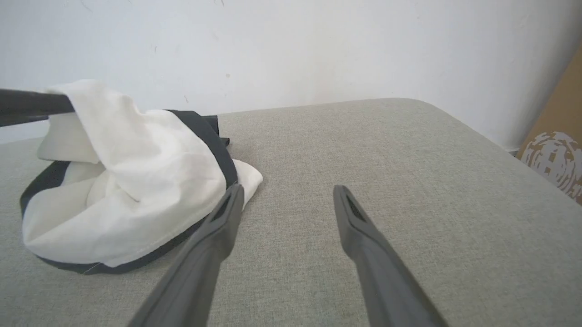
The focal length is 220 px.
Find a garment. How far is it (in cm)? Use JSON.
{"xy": [136, 180], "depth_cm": 16.1}
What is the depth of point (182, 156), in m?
0.18
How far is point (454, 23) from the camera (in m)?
0.52
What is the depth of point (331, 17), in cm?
49.6
